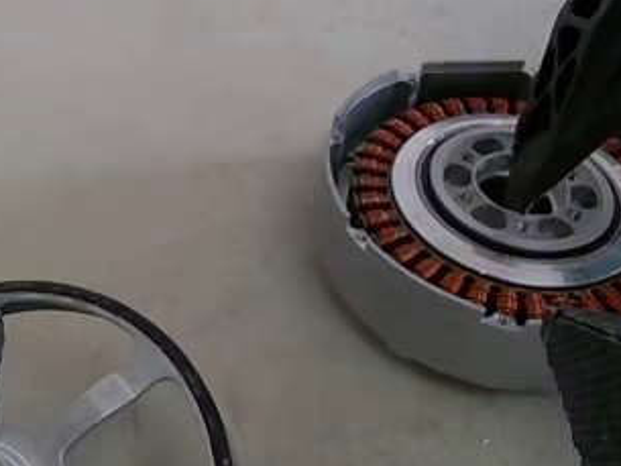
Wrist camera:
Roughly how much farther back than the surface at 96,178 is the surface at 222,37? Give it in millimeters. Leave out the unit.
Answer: 41
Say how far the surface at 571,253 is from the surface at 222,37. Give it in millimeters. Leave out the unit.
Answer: 113
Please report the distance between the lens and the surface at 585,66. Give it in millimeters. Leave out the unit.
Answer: 139
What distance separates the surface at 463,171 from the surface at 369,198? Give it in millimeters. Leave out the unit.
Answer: 19
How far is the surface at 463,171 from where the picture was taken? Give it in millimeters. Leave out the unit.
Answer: 154
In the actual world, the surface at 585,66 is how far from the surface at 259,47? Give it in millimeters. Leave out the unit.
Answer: 95
